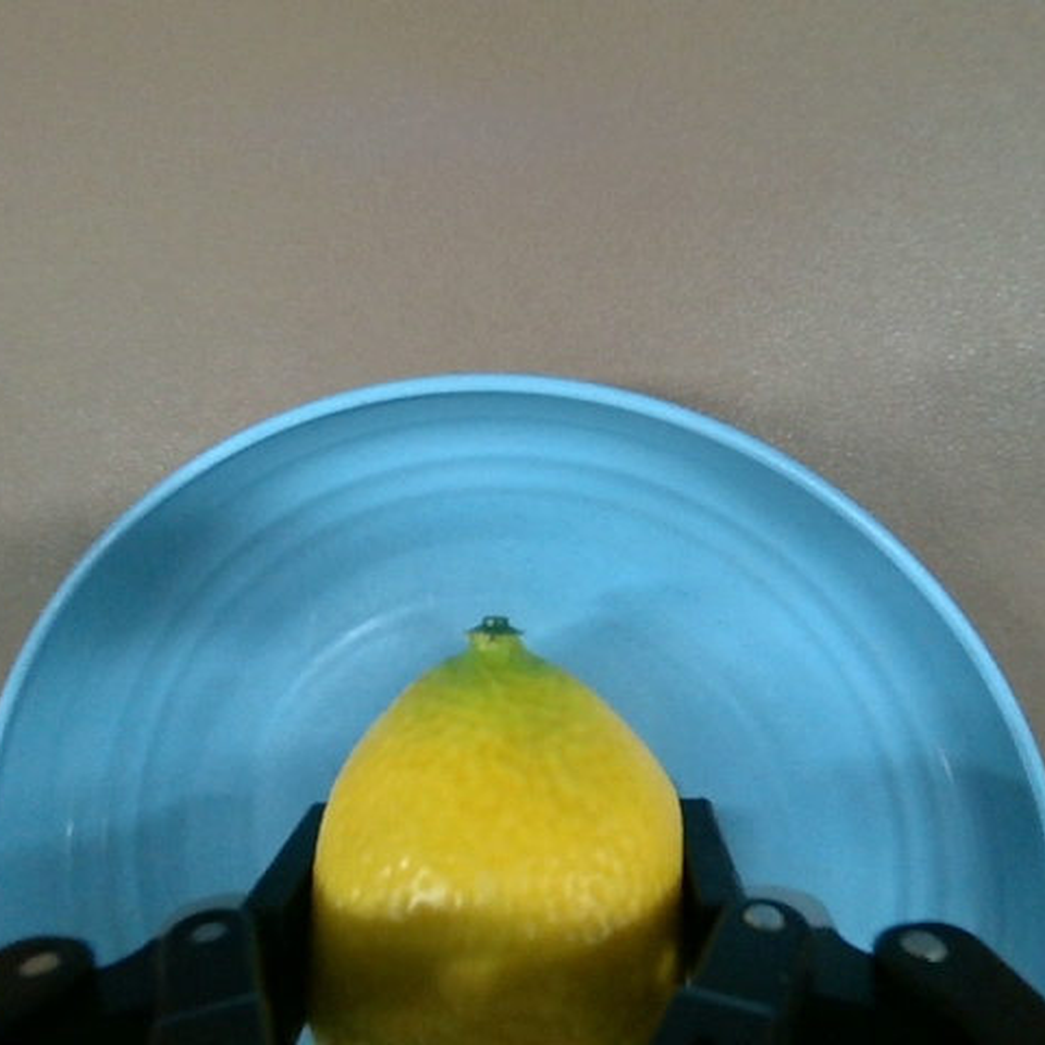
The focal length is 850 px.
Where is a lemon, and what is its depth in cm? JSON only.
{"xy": [501, 847], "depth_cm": 11.2}
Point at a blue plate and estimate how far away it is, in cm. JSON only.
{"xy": [197, 684], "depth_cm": 16.7}
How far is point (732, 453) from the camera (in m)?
0.14
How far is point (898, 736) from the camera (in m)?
0.15
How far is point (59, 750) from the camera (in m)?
0.16
